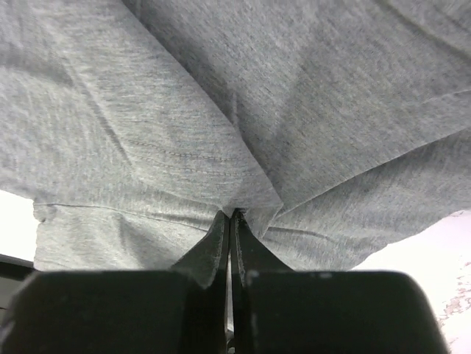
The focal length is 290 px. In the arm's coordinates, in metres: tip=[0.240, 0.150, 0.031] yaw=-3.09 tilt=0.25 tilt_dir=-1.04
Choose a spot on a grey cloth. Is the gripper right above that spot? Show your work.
Grey cloth: pixel (316, 116)
Where the gripper would land: (232, 206)
Gap right in the picture ≈ 0.038 m
Gap up in the picture ≈ 0.049 m
Picture right, in the arm's axes = (cos(yaw), sin(yaw)) = (cos(-3.09), sin(-3.09)) = (-0.999, -0.052)
Picture up, in the arm's axes = (-sin(yaw), cos(yaw)) = (0.052, -0.999)
Move = gap right * picture right + gap up * picture up = 0.038 * (-0.999, -0.052) + 0.049 * (0.052, -0.999) = (-0.035, -0.051) m
Target = tip + move = (0.240, 0.150) + (-0.035, -0.051) = (0.205, 0.099) m
Distance to move = sqrt((-0.035)^2 + (-0.051)^2) = 0.062 m
Lined up (within 0.02 m)? 0.062 >= 0.02, so no
